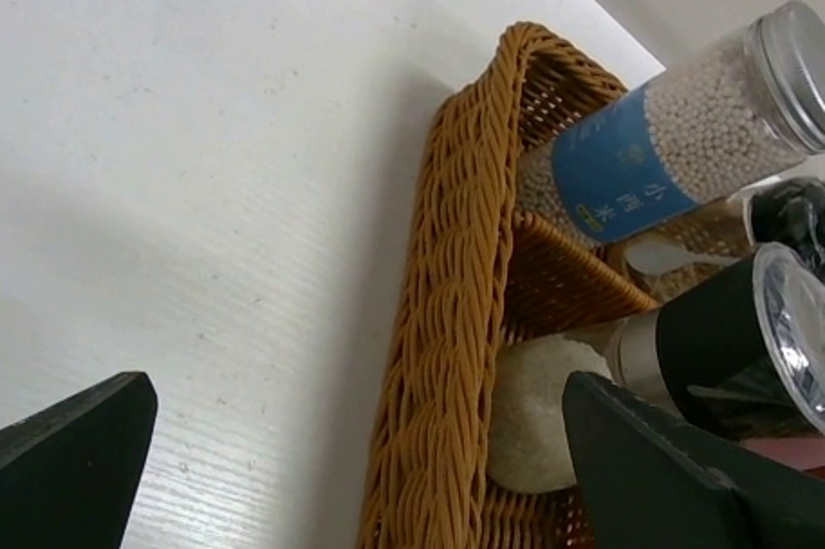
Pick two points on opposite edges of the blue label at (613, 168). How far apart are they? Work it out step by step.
Physical size: about 5.7 cm
Endpoints: (589, 115), (642, 230)
Apparent size = sqrt((642 - 589)^2 + (230 - 115)^2) = 127 px
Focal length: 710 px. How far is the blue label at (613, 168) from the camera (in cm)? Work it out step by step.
Depth = focal length * physical size / apparent size = 710 * 5.7 / 127 = 31.9 cm
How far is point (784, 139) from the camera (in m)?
0.26
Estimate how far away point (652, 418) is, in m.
0.11
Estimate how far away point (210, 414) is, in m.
0.24
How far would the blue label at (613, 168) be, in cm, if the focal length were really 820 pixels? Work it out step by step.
Depth = focal length * physical size / apparent size = 820 * 5.7 / 127 = 36.8 cm
